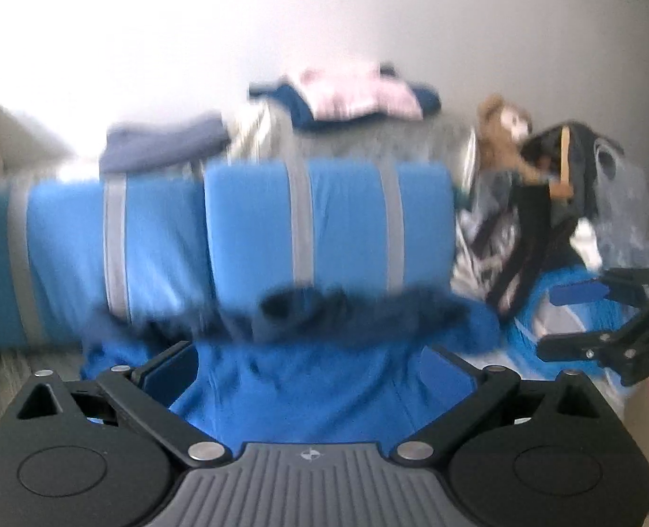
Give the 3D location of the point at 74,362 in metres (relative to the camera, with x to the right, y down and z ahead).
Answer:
(-0.495, 0.197, 0.550)

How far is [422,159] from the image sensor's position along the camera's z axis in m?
0.875

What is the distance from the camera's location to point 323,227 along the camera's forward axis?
27.99 inches

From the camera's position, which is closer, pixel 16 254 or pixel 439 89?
pixel 16 254

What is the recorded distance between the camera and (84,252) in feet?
1.774

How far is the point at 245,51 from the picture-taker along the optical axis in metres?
0.779

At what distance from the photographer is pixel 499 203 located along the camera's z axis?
801 millimetres

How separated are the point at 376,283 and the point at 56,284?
2.188 feet

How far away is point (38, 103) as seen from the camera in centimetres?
63.8

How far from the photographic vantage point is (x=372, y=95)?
28.85 inches

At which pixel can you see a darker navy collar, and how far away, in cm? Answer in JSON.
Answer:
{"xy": [311, 315], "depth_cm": 63.4}

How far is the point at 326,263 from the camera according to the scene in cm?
72.5

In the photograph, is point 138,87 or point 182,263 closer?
point 182,263

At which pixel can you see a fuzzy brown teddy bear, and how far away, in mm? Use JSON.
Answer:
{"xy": [500, 140], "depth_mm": 965}

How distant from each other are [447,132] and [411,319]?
525 mm

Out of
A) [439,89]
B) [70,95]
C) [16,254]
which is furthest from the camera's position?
[439,89]

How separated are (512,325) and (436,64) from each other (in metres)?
0.796

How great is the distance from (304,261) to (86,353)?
18.04 inches

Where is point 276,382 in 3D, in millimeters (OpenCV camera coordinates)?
(-83, 206, 583)
